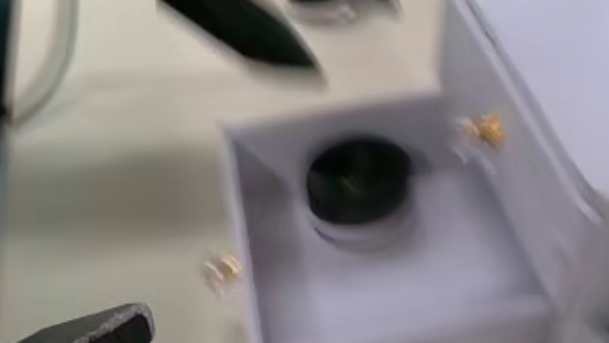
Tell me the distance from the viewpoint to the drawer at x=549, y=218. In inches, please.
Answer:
10.1 in
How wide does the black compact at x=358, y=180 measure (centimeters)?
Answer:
4.8 cm
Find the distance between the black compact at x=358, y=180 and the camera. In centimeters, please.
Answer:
34.9 cm
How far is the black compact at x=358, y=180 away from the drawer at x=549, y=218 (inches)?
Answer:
4.5 in
